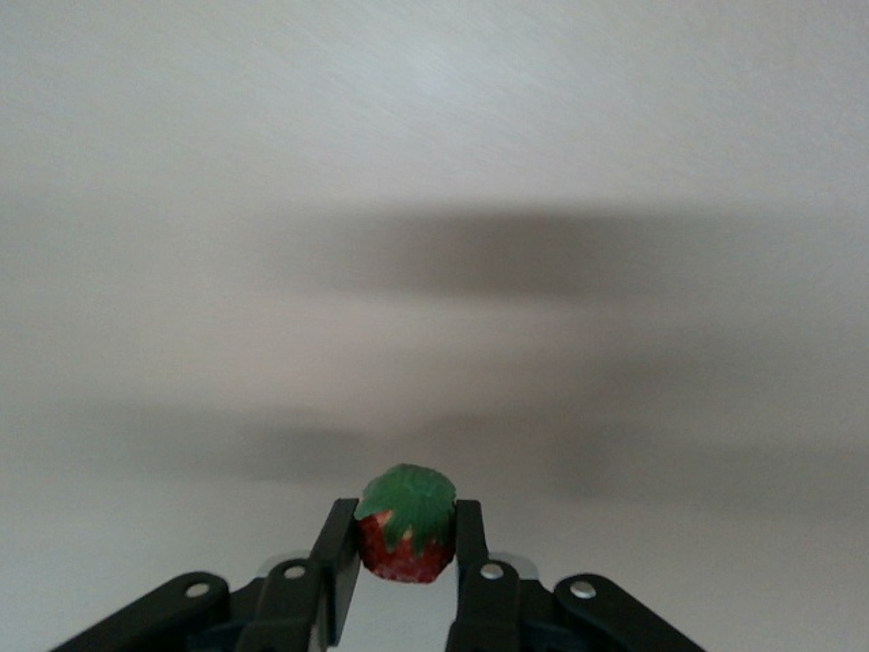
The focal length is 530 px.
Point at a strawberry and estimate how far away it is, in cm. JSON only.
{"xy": [405, 510], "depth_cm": 14.4}
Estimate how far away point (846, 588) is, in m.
0.217
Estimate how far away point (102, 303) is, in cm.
20.6
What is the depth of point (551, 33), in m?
0.162
